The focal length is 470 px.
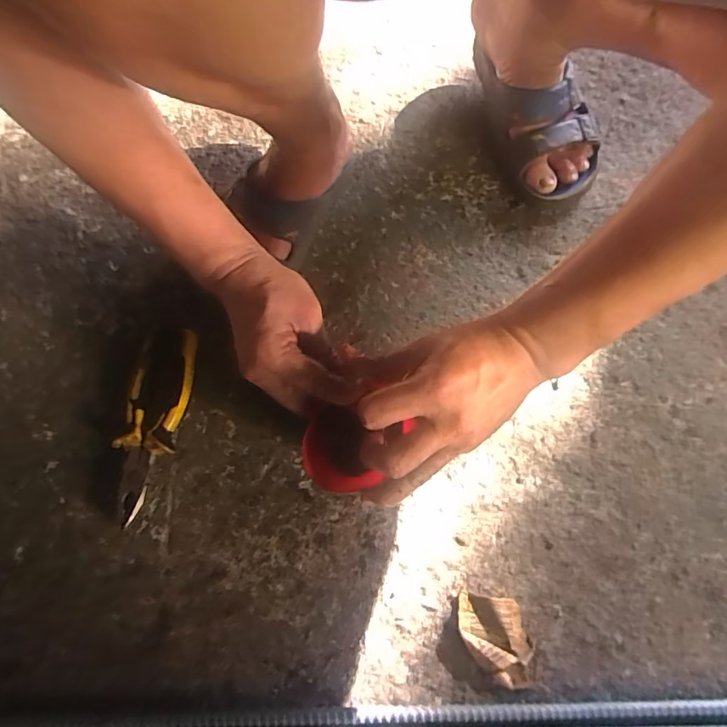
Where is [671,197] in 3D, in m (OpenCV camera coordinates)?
(0.170, -0.092, 0.259)

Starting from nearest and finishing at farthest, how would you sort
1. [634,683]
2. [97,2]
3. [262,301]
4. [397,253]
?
[97,2] → [262,301] → [634,683] → [397,253]

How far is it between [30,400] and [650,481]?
651mm

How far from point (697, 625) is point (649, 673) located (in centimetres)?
6.4

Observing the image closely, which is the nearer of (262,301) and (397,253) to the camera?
(262,301)

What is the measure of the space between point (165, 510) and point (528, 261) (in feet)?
1.57

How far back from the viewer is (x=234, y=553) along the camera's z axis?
1.510ft

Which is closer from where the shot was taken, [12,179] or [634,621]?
[634,621]

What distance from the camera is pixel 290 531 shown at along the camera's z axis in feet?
1.52

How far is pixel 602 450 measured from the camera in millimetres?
487

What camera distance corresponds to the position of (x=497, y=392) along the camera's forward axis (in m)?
0.32

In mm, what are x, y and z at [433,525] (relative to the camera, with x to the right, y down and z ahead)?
(68, 157, 464)

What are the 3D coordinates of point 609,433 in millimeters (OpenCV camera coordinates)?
(254, 72, 491)

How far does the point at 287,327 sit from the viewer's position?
0.35 m

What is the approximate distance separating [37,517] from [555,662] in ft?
1.67

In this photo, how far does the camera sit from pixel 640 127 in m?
0.62

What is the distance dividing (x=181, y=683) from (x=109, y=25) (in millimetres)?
494

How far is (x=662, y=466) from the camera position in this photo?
483 millimetres

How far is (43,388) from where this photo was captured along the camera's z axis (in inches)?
20.17

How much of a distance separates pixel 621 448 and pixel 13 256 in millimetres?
727

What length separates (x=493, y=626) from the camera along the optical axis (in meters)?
0.43

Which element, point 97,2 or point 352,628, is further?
point 352,628

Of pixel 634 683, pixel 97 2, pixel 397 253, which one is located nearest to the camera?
pixel 97 2
